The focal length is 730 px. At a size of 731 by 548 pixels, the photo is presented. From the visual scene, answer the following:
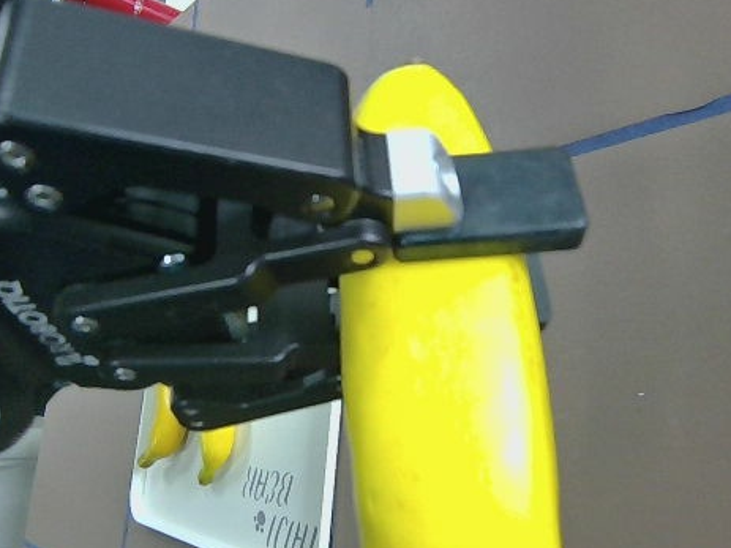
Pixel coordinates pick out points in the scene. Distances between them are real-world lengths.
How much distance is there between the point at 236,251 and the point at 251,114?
29 millimetres

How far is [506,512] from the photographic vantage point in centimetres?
13.2

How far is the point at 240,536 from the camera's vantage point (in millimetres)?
676

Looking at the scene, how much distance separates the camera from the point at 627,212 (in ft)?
1.416

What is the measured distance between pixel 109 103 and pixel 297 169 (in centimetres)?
3.0

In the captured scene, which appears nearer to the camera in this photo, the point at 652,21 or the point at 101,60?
the point at 101,60

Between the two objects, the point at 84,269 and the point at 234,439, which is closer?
the point at 84,269

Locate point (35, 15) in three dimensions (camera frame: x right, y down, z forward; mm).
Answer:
(-51, -40, 111)

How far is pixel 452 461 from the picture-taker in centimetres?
13.6

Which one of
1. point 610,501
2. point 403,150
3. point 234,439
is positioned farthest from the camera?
point 234,439

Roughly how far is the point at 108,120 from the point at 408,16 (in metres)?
0.569

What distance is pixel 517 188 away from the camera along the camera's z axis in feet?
0.460

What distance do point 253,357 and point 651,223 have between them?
1.051 ft

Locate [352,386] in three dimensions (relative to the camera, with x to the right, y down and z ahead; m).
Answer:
(-0.003, 0.023, 0.148)

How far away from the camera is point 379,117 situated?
16.2 centimetres

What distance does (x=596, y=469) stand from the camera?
416mm

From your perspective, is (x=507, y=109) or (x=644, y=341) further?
(x=507, y=109)

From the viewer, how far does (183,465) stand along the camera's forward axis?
2.581 feet

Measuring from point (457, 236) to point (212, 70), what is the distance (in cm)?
5.3

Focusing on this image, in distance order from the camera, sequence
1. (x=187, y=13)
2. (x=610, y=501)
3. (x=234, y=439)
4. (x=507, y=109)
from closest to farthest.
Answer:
1. (x=610, y=501)
2. (x=507, y=109)
3. (x=234, y=439)
4. (x=187, y=13)

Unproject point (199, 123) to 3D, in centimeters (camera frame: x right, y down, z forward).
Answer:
(-2.6, -2.3, 11.3)

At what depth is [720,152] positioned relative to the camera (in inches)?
15.53

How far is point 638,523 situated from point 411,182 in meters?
0.330
